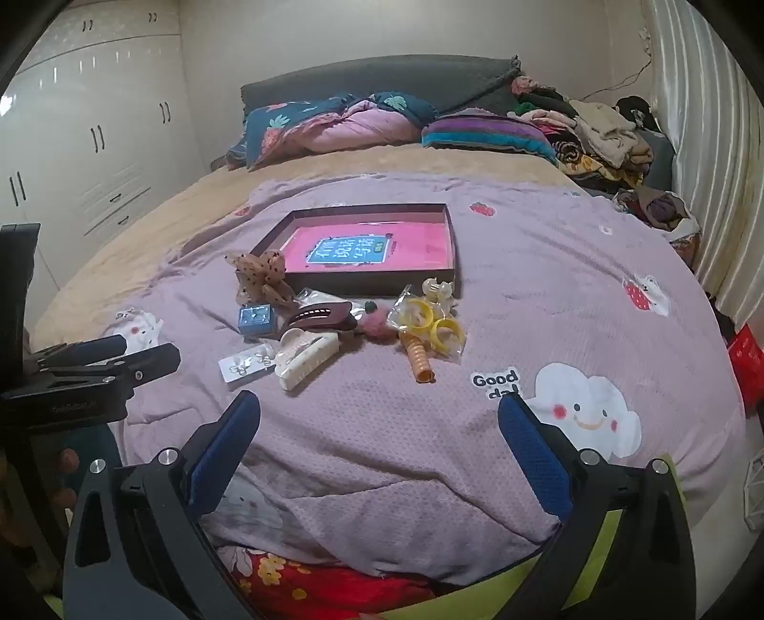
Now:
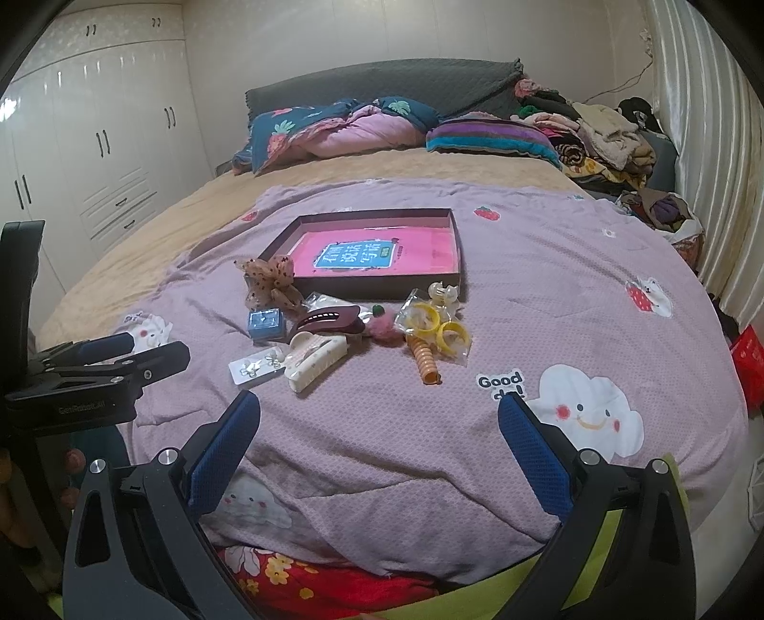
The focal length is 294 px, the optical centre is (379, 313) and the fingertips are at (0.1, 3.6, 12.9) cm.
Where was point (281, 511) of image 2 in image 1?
[271, 511]
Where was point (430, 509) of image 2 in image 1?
[423, 510]
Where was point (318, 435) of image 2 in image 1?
[308, 434]
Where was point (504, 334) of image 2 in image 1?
[499, 330]
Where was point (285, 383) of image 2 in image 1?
[275, 381]
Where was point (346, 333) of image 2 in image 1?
[338, 329]
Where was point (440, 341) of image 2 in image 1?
[434, 339]
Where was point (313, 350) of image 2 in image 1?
[303, 347]
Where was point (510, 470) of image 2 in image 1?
[505, 471]
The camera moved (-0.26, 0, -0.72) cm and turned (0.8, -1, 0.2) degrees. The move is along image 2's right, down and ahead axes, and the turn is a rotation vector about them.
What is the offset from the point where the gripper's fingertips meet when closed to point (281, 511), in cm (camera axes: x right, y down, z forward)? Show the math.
Same point in image 1: (271, 511)
Lens distortion: too large to triangulate
Estimated depth ≈ 22.6 cm
Right of the camera ≈ -9.6 cm
Down from the camera ≈ 19.4 cm
From the fingertips = (right, down, depth) - fingertips = (-9.6, 19.4, 22.6) - (0.1, 3.6, 12.9) = (-9.7, 15.8, 9.7) cm
Would closing now pinch that exact spot? no
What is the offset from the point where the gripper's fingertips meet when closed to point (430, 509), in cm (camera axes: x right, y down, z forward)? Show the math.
Same point in image 1: (423, 510)
Lens distortion: too large to triangulate
Estimated depth ≈ 19.8 cm
Right of the camera ≈ 4.2 cm
Down from the camera ≈ 16.1 cm
From the fingertips = (right, down, depth) - fingertips = (4.2, 16.1, 19.8) - (0.1, 3.6, 12.9) = (4.1, 12.5, 6.9) cm
Would closing now pinch that exact spot? no
